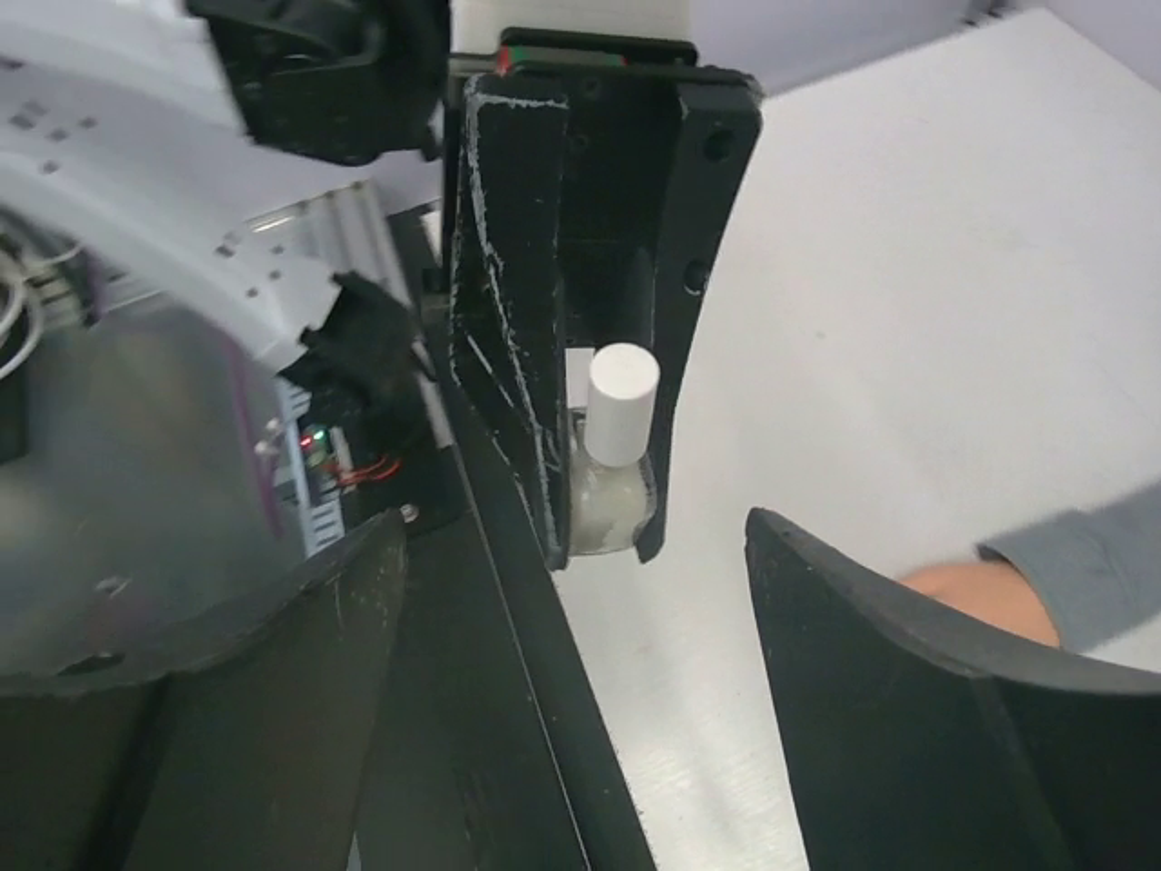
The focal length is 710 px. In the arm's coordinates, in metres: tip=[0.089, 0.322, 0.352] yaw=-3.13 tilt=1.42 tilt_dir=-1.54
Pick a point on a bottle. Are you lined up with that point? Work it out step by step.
Bottle: at (614, 490)
Spot straight below the gripper: (637, 753)
Offset right in the image ≈ 0.006 m, ignoring height (the point only appears left of the landing spot because of the viewpoint)
Offset up in the image ≈ 0.022 m
Image right, in the arm's axes = (cos(yaw), sin(yaw)) = (cos(-3.13), sin(-3.13)) = (-1.000, -0.012)
Image up, in the arm's axes = (-sin(yaw), cos(yaw)) = (0.012, -1.000)
Move = offset right · image right + offset up · image up = 0.006 · (-1.000, -0.012) + 0.022 · (0.012, -1.000) = (-0.006, -0.022) m
Goal = tip + move = (0.089, 0.322) + (-0.006, -0.022) = (0.083, 0.300) m
Length of the move = √((-0.006)² + (-0.022)²) = 0.023 m
Lined up (within 0.02 m)? 0.023 ≥ 0.02, so no
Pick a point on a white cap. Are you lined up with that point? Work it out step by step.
White cap: at (623, 371)
Spot straight below the gripper: (637, 753)
Offset right in the image ≈ 0.011 m
Offset up in the image ≈ 0.033 m
Image right, in the arm's axes = (cos(yaw), sin(yaw)) = (cos(-3.13), sin(-3.13)) = (-1.000, -0.012)
Image up, in the arm's axes = (-sin(yaw), cos(yaw)) = (0.012, -1.000)
Move = offset right · image right + offset up · image up = 0.011 · (-1.000, -0.012) + 0.033 · (0.012, -1.000) = (-0.011, -0.033) m
Goal = tip + move = (0.089, 0.322) + (-0.011, -0.033) = (0.078, 0.289) m
Length of the move = √((-0.011)² + (-0.033)²) = 0.035 m
Lined up (within 0.02 m)? 0.035 ≥ 0.02, so no
